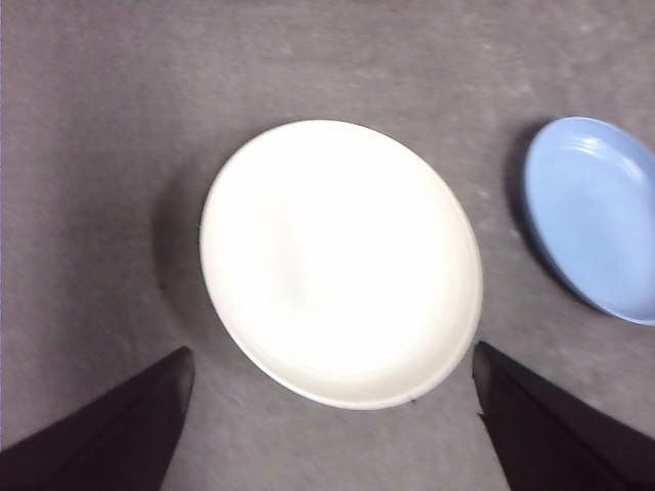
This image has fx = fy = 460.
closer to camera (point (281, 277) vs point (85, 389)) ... point (85, 389)
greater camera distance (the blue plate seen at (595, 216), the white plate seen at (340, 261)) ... the blue plate
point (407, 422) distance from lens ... 32.4 cm
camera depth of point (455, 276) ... 36.9 cm
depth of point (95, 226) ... 29.5 cm
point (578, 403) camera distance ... 8.9 cm
